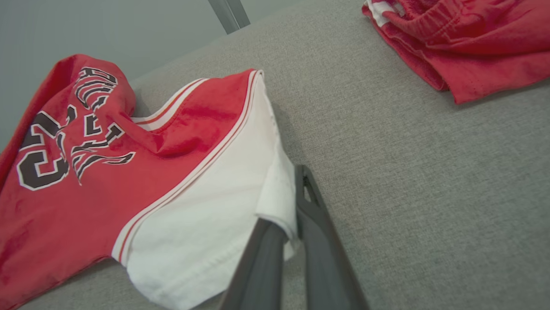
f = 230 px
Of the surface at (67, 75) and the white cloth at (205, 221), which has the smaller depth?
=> The white cloth at (205, 221) is nearer the lens.
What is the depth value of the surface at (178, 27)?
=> I'd estimate 62.3 centimetres.
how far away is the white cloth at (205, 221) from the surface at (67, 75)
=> Around 29.6 centimetres.
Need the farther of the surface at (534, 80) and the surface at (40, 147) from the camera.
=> The surface at (40, 147).
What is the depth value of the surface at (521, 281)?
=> Maybe 9.8 centimetres.
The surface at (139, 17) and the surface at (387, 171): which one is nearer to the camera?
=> I'd say the surface at (387, 171).
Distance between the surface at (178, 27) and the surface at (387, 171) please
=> Estimated: 67.7 centimetres.
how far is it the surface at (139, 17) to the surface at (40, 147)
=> I'd say 49.0 centimetres.
